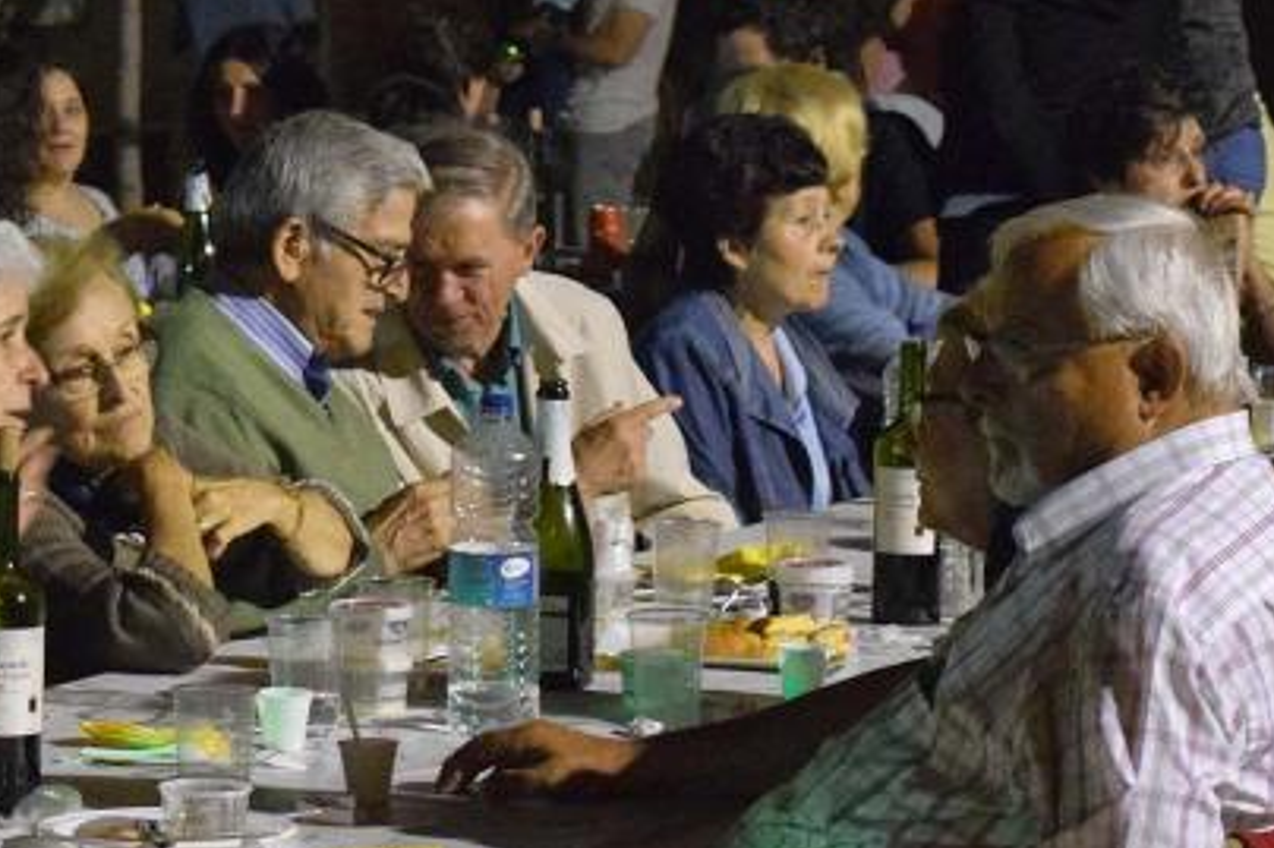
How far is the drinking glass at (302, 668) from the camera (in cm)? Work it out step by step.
Endpoints: (306, 601), (315, 735)
True span ≈ 15.2 cm
Apparent span = √((315 − 306)² + (735 − 601)²) = 134 px
Focal length ≈ 4410 px
Distance from the camera = focal length × true span ÷ apparent span = 4410 × 15.2 ÷ 134 = 500.2 cm
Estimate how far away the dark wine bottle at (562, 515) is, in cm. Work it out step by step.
Endpoints: (552, 376), (572, 691)
True span ≈ 39.2 cm
Apparent span = √((572 − 552)² + (691 − 376)²) = 316 px
Distance from the camera = focal length × true span ÷ apparent span = 4410 × 39.2 ÷ 316 = 547.1 cm
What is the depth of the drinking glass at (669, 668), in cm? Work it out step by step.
Endpoints: (665, 605), (661, 730)
True span ≈ 14.8 cm
Apparent span = √((665 − 661)² + (730 − 605)²) = 125 px
Distance from the camera = focal length × true span ÷ apparent span = 4410 × 14.8 ÷ 125 = 522.1 cm
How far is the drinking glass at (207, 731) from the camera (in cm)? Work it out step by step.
Endpoints: (212, 684), (212, 776)
True span ≈ 9.8 cm
Apparent span = 776 − 684 = 92 px
Distance from the camera = focal length × true span ÷ apparent span = 4410 × 9.8 ÷ 92 = 469.8 cm
